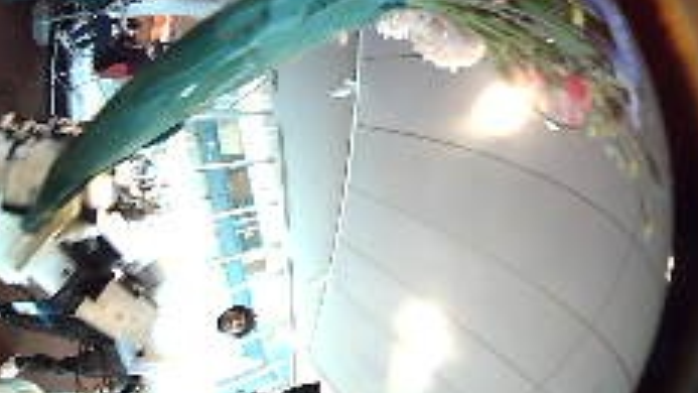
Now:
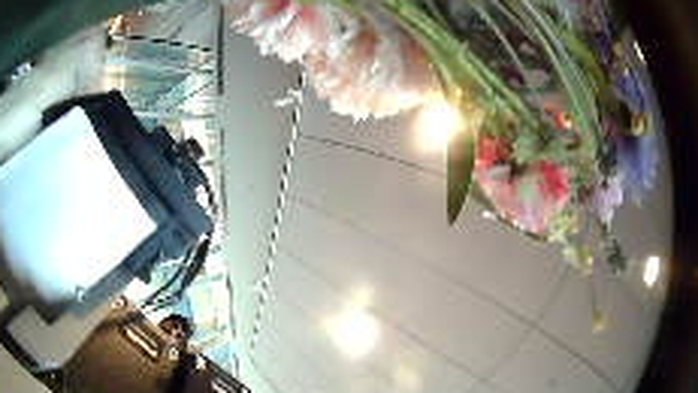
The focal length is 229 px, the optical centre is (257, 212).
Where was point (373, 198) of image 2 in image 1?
[440, 188]
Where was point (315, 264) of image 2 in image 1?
[381, 259]
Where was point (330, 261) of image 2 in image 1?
[397, 256]
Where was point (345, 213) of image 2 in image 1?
[412, 205]
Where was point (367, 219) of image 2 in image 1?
[435, 211]
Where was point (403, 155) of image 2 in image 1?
[469, 141]
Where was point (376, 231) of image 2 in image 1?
[444, 223]
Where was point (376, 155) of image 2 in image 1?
[442, 142]
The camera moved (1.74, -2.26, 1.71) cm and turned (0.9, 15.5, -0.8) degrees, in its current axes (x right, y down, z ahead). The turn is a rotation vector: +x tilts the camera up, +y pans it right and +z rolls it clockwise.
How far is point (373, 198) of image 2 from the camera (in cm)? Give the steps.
In image 1: (440, 188)
Lens distortion: too large to triangulate
Estimated depth ≈ 151.1 cm
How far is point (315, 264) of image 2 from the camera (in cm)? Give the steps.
In image 1: (381, 259)
Lens distortion: too large to triangulate
Estimated depth ≈ 202.5 cm
